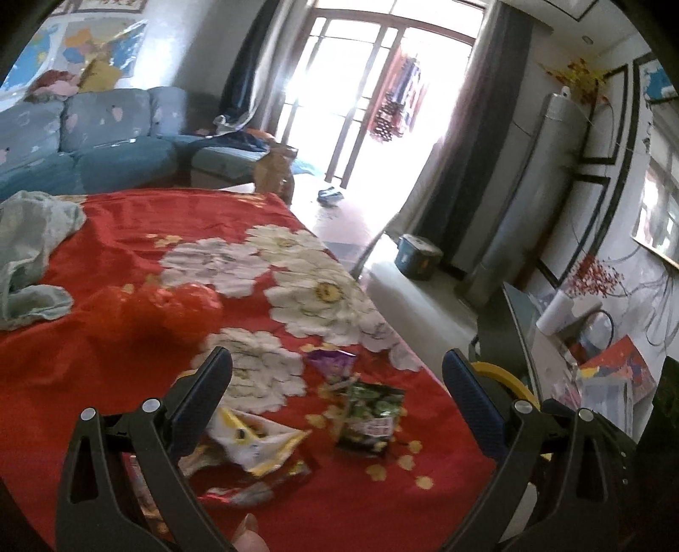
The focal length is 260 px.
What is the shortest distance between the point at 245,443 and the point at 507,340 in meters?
1.07

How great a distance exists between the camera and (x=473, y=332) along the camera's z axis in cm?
150.2

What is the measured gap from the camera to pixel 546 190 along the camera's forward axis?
1.27m

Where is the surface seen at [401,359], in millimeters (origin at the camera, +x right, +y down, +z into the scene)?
(79, 101, 305)

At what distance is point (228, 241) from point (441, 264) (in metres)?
1.97

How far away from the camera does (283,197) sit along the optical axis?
1034mm

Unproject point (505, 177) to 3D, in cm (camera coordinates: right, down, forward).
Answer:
(128.2, -77.2, 159.1)

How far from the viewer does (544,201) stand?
4.300ft

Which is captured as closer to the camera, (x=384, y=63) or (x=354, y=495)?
(x=354, y=495)

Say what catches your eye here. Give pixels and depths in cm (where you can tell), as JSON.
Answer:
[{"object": "red floral cloth", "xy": [106, 382]}, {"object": "grey-green cloth", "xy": [30, 251]}, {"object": "crumpled red bag", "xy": [186, 309], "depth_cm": 21.8}, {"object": "cluttered side table", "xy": [594, 374]}, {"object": "white-and-yellow wrapper", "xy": [254, 442], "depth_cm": 14.4}, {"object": "purple wrapper", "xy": [331, 362], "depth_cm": 24.0}]

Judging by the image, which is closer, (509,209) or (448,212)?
(509,209)

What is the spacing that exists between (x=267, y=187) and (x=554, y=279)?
5.624ft

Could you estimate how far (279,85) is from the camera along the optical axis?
211.6cm

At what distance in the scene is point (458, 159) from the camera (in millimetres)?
1655

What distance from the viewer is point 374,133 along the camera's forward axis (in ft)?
8.62

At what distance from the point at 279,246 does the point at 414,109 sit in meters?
2.70

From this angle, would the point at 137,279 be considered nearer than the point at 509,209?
Yes

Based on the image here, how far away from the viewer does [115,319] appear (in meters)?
0.17
